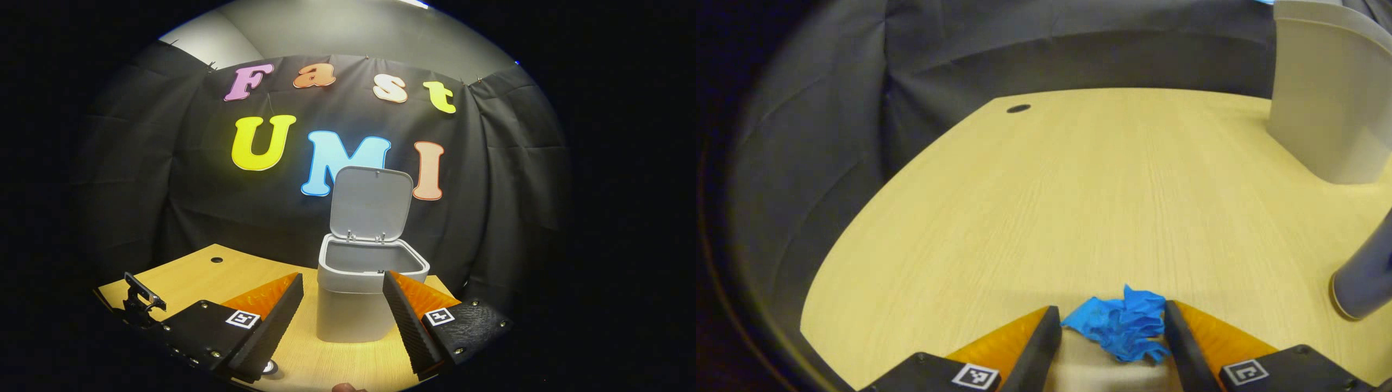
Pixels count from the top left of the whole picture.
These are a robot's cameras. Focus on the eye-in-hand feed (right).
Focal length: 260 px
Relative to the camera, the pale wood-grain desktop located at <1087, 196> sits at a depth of 26.4 centimeters.
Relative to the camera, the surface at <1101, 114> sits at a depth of 45.0 centimeters.
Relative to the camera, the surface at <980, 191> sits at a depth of 31.3 centimeters.
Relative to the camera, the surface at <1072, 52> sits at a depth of 58.7 centimeters.
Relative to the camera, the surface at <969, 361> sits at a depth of 8.4 centimeters.
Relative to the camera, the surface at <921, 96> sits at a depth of 77.1 centimeters.
